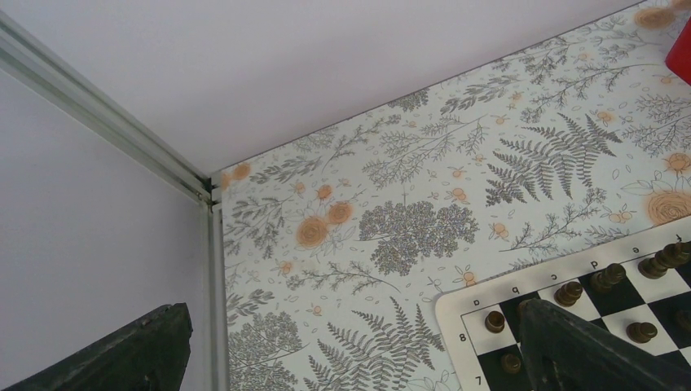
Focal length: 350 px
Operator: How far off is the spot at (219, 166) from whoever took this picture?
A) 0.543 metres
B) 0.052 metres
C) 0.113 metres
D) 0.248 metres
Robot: A
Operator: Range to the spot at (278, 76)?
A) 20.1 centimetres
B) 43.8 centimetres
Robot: B
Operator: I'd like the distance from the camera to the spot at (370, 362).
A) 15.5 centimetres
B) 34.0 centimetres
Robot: B
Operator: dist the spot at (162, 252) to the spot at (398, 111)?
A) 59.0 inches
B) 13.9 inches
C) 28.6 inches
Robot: B
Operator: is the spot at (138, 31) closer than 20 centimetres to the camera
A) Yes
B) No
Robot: B
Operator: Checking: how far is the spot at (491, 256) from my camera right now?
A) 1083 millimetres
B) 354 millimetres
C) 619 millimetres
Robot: B
